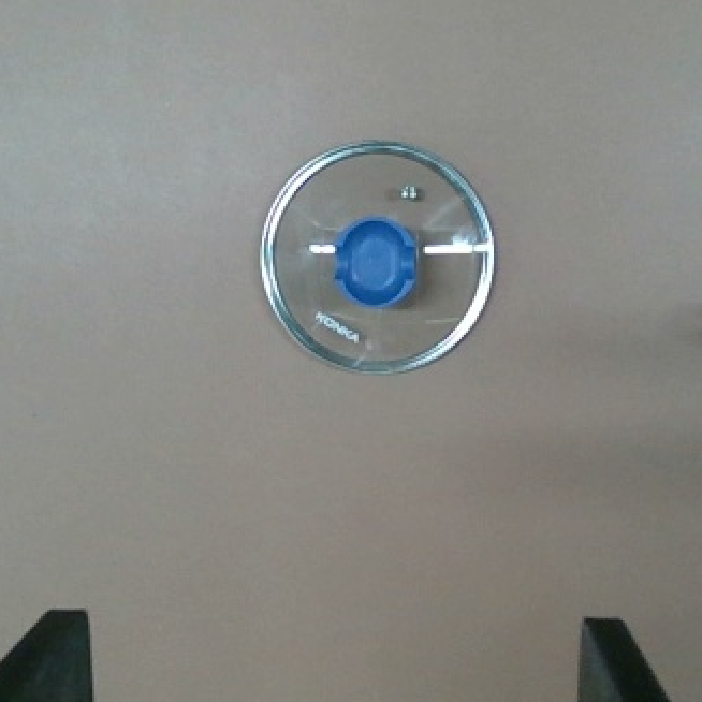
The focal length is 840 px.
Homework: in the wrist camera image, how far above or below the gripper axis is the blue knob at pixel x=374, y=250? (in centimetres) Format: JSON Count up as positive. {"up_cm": 9.5}
